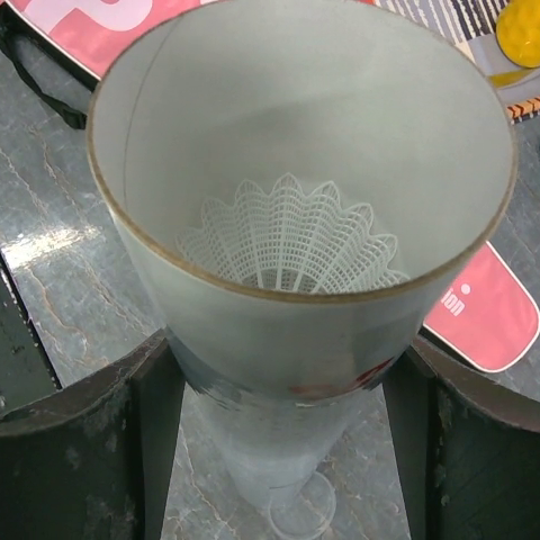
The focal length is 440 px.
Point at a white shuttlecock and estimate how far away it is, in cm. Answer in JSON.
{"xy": [291, 241], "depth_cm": 14.4}
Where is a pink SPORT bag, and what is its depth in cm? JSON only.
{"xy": [82, 34], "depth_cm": 38.9}
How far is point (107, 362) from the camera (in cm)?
38.6
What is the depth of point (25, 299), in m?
0.374
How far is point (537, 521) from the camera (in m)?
0.060
